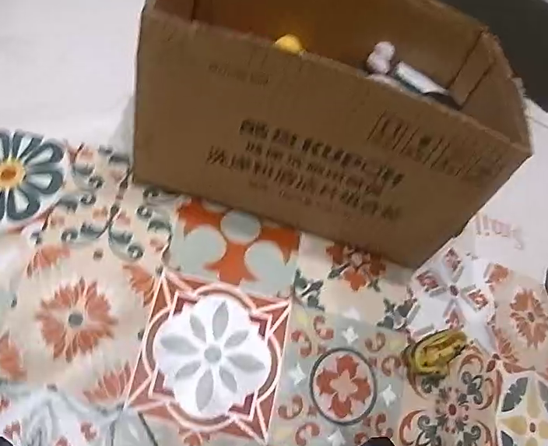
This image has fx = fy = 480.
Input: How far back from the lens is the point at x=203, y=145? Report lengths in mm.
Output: 303
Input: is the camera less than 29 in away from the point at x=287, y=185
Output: Yes
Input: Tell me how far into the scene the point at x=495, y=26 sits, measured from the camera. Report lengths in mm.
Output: 588
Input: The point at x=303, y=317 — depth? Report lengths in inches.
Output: 13
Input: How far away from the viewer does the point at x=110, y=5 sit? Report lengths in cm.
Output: 47
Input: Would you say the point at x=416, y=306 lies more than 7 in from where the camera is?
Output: Yes
